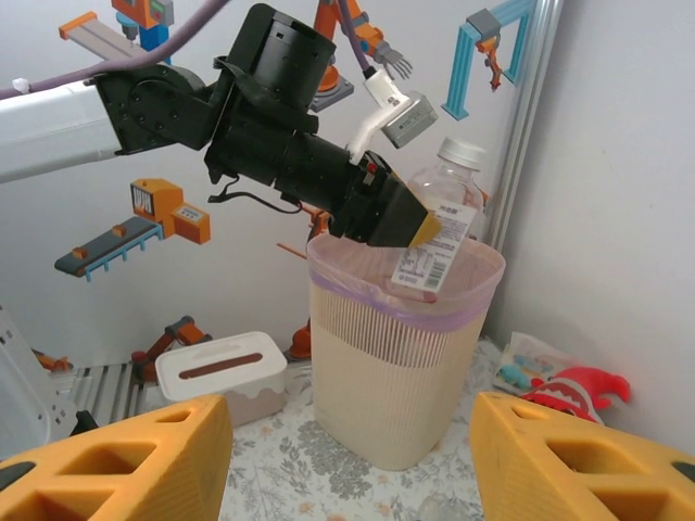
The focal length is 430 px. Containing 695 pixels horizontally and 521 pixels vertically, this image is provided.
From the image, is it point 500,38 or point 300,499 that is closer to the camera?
point 300,499

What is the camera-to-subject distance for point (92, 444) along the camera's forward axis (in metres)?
0.07

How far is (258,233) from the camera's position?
2.516ft

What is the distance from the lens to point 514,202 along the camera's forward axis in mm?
936

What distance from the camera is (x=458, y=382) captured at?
605 millimetres

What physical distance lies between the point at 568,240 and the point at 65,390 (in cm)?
93.6

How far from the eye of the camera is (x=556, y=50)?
0.80 metres

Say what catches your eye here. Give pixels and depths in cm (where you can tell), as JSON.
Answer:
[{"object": "clear bottle", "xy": [451, 190]}, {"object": "bin", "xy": [402, 358], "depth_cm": 52.5}]

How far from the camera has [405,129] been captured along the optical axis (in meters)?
0.35

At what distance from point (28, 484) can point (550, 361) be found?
83.4cm

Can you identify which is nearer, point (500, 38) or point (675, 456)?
point (675, 456)

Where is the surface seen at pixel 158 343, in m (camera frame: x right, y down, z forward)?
(-0.354, 0.156, 0.790)

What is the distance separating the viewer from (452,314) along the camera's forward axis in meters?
0.50

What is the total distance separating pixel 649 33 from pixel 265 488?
879mm

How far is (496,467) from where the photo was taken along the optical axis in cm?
8.0

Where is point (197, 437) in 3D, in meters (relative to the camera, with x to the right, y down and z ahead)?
(-0.027, 0.031, 0.075)

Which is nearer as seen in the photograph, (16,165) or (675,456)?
(675,456)

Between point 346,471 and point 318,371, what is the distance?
0.15 meters
